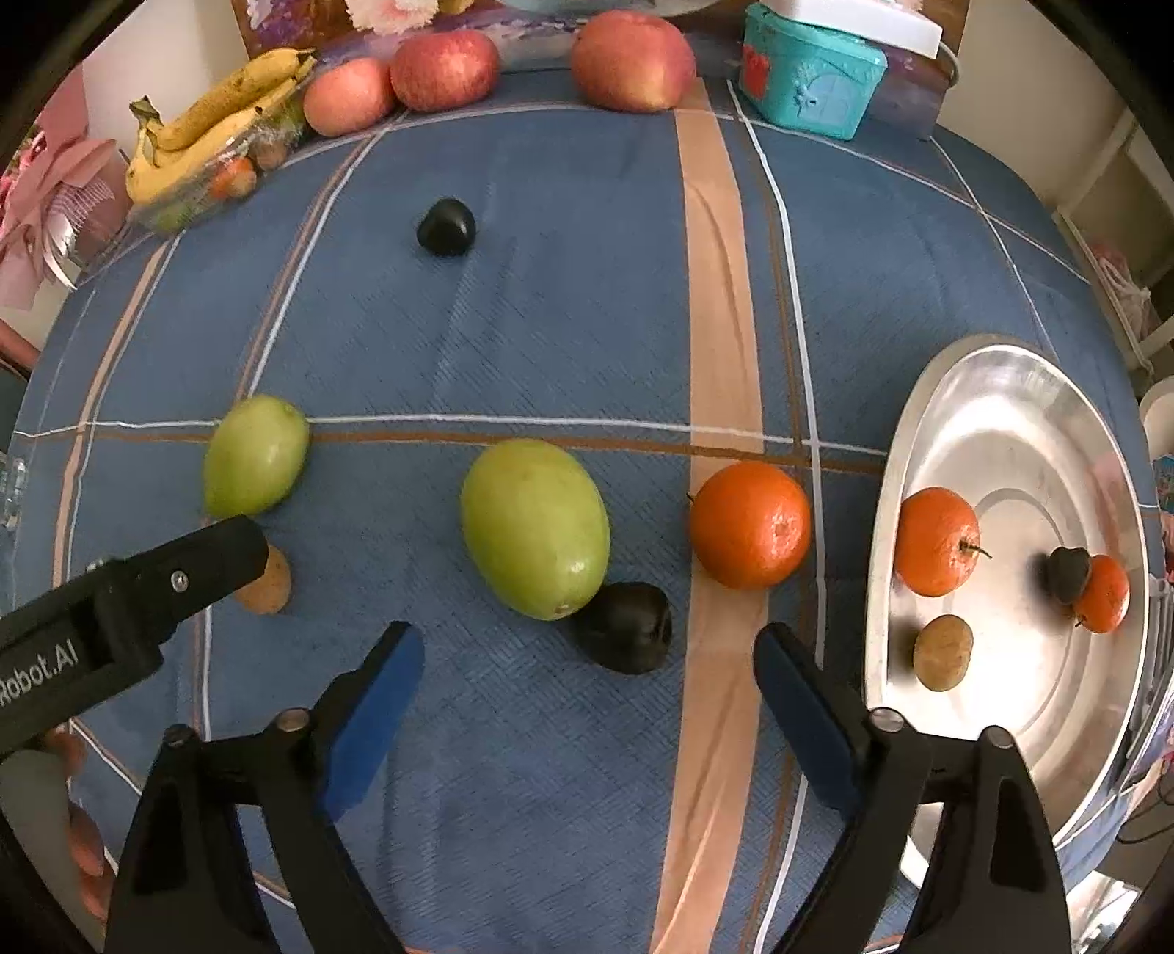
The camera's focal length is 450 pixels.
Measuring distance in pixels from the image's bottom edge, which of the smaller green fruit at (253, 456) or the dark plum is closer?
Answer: the dark plum
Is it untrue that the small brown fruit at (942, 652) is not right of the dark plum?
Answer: yes
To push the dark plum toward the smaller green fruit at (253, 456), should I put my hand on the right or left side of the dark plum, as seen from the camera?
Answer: right
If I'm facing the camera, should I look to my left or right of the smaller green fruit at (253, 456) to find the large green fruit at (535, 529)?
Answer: left
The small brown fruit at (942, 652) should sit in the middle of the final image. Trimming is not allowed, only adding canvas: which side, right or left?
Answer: right
